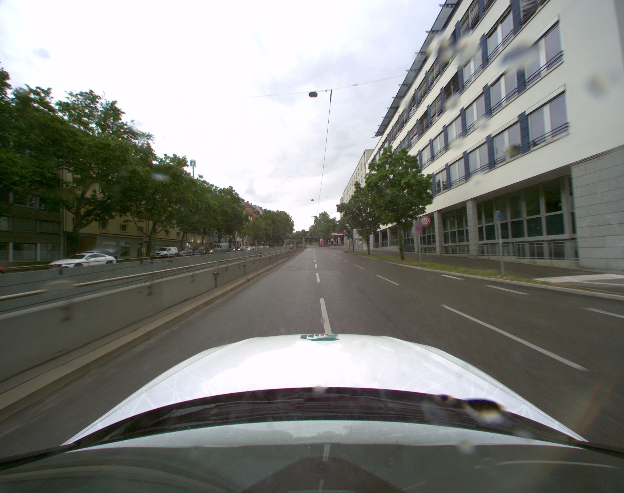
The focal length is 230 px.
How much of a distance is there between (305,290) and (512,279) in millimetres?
7851

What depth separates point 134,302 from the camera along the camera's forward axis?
4406mm

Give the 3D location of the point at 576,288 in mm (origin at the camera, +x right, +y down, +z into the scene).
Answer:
(7875, 1307, 7061)

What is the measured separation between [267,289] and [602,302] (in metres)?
9.31

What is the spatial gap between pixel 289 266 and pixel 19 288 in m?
12.6

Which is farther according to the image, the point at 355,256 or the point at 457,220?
the point at 355,256

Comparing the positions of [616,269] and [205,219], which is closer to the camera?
[616,269]

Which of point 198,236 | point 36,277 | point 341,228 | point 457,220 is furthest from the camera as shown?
point 198,236

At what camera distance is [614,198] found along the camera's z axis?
31.6ft

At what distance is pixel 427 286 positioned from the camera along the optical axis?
830 cm

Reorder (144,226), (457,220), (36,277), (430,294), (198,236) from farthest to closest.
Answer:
(198,236) → (144,226) → (457,220) → (36,277) → (430,294)

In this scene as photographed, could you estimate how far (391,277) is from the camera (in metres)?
10.7

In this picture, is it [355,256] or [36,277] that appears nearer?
[36,277]

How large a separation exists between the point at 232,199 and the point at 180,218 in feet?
91.6

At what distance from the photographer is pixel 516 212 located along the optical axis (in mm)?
18432

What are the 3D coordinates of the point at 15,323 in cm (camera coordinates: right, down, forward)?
(-341, 88, 265)

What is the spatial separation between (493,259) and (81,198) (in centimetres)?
4299

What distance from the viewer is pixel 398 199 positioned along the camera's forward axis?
17202 mm

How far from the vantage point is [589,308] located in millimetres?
5272

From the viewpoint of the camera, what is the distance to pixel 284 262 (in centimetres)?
2245

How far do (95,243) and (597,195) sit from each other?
5399 centimetres

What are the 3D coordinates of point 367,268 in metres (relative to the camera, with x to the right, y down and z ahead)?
(3.28, 1.48, 14.90)

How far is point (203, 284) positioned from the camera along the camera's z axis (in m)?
7.17
